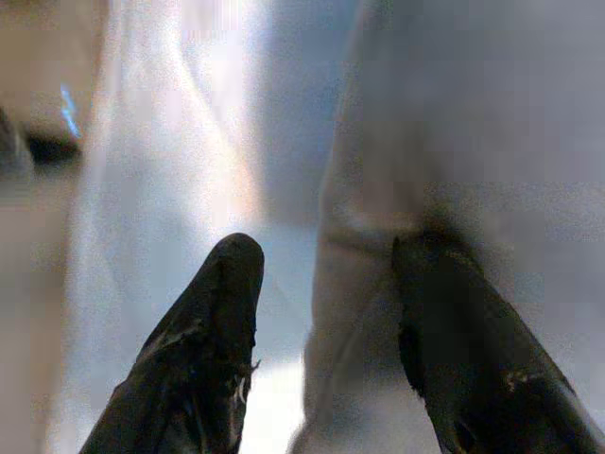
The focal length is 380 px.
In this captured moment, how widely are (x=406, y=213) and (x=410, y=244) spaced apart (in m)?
0.011

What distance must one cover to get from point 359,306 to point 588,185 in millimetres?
57

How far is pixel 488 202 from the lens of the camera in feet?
0.267

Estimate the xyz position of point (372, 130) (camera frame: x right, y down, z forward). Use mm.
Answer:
(18, -23, 95)

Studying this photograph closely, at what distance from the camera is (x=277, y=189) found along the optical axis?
7.71 inches

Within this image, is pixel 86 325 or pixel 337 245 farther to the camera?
pixel 86 325

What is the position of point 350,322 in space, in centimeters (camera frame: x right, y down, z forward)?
(1.3, 2.6, 10.5)

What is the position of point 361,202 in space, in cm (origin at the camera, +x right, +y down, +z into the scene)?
(1.6, -0.6, 10.1)

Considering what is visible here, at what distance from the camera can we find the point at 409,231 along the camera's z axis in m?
0.092

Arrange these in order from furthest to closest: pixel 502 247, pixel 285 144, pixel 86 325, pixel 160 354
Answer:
pixel 86 325 → pixel 285 144 → pixel 502 247 → pixel 160 354

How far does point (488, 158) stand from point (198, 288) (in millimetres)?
64

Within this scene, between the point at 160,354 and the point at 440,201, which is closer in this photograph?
the point at 160,354

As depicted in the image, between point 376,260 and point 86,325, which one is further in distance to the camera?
point 86,325

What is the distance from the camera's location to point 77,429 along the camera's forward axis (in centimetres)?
26.2

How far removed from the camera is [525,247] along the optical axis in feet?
0.264

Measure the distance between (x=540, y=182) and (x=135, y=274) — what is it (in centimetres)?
21.2

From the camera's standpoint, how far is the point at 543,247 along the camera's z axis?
0.260ft

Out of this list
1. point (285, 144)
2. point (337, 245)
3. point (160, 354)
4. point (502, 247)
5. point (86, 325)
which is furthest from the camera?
point (86, 325)

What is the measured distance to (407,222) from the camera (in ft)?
0.305

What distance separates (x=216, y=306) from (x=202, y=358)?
0.010m

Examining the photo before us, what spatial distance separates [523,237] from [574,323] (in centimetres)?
1.9

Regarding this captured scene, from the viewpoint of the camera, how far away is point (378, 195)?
0.319ft

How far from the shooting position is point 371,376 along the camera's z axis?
3.91 inches
